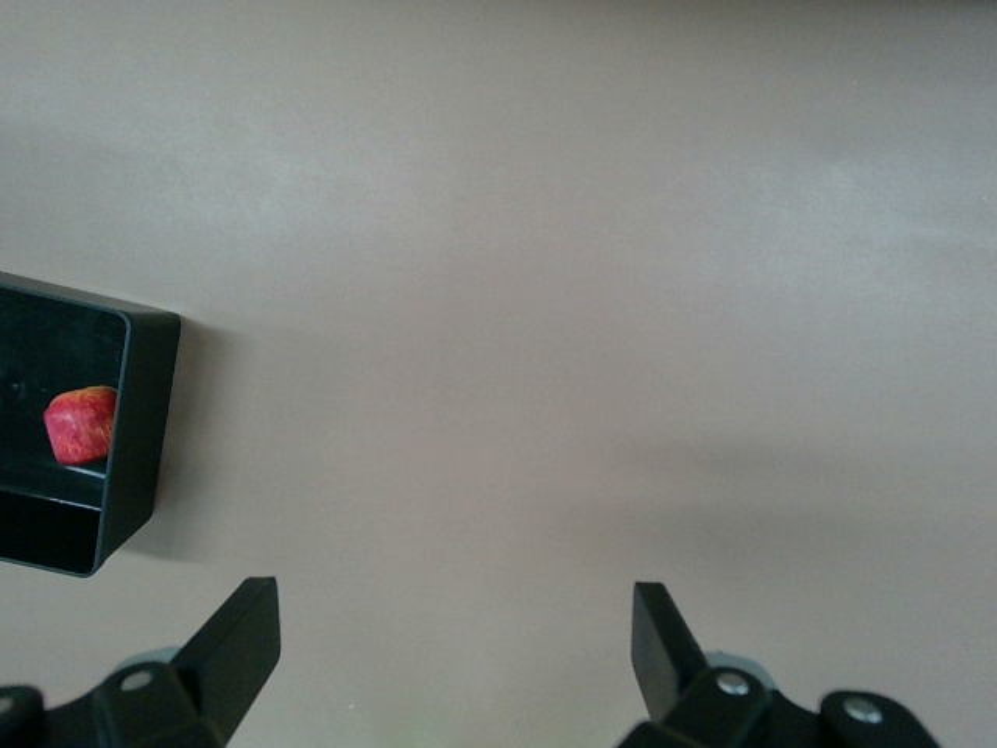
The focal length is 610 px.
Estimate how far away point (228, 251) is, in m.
0.583
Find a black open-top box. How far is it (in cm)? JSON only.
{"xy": [67, 338], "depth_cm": 58.6}
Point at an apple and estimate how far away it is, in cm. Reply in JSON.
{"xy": [78, 416], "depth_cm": 53.3}
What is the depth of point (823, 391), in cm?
60.7
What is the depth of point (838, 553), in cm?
63.5
